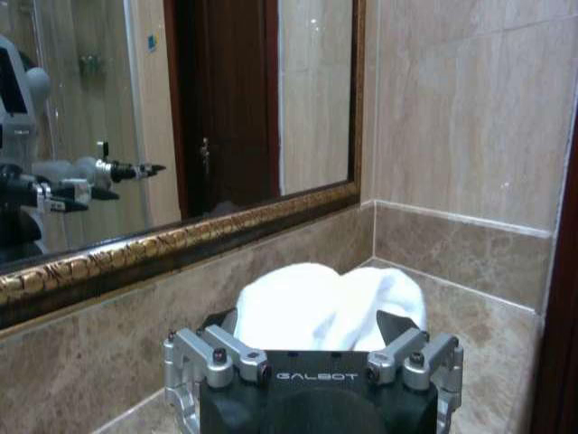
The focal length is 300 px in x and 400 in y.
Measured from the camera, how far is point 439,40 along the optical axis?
25.23 inches

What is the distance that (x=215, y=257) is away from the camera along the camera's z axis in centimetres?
44.4

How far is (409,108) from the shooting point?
2.290 ft

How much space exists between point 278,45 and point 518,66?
646 millimetres

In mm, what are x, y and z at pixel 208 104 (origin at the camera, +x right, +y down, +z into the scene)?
(-385, -394, 1355)

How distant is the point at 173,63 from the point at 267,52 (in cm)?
62.3

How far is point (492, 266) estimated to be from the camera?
60.3 cm

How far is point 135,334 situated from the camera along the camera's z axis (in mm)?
363

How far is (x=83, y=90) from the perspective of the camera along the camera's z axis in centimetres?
204.4

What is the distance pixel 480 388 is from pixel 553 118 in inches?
15.55

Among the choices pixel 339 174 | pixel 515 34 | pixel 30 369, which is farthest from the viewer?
pixel 339 174

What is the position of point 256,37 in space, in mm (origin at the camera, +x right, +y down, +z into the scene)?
(-126, -497, 1075)

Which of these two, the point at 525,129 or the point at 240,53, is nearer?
the point at 525,129

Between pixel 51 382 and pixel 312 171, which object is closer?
pixel 51 382

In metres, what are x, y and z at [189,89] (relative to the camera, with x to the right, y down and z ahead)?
(-0.489, -0.464, 1.403)

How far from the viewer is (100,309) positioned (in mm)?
334

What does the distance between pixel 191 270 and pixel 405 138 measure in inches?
21.67

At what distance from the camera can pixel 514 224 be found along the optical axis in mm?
578

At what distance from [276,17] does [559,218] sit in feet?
2.70

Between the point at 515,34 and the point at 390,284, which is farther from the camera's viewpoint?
the point at 515,34

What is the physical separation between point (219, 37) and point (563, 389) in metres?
1.34

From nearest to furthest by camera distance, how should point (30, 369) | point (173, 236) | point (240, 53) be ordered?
point (30, 369) → point (173, 236) → point (240, 53)

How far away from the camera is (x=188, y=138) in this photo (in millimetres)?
1432
